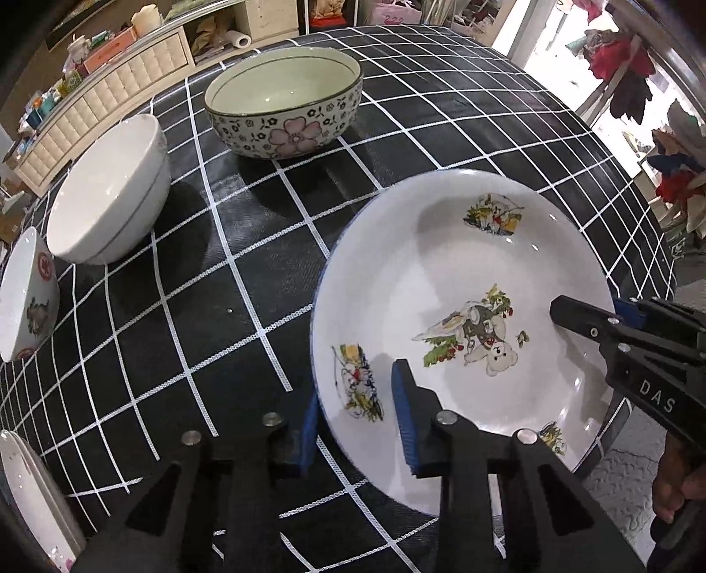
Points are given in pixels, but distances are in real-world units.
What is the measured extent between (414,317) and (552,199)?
6.74 inches

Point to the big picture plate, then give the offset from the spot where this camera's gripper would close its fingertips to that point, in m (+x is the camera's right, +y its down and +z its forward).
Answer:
(441, 273), offset (0.046, -0.047, 0.009)

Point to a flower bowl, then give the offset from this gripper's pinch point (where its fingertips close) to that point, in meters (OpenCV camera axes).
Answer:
(283,110), offset (-0.037, -0.128, -0.021)

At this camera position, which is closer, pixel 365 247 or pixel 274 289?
pixel 365 247

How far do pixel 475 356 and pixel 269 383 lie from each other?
0.350ft

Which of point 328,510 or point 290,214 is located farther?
point 290,214

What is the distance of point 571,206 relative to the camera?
176 mm

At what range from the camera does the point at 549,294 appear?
0.138m

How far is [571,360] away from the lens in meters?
0.124

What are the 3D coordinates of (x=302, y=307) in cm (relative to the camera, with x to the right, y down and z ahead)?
(-2.8, 0.6, 13.9)

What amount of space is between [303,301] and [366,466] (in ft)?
0.286

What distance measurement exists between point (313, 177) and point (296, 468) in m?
0.161

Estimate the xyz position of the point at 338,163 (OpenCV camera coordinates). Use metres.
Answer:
(-0.013, -0.090, 0.168)

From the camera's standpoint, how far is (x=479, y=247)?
145 mm

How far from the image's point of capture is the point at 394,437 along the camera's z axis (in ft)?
0.349

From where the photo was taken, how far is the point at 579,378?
0.118 meters

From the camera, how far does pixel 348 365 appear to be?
110 millimetres

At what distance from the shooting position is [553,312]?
0.435ft
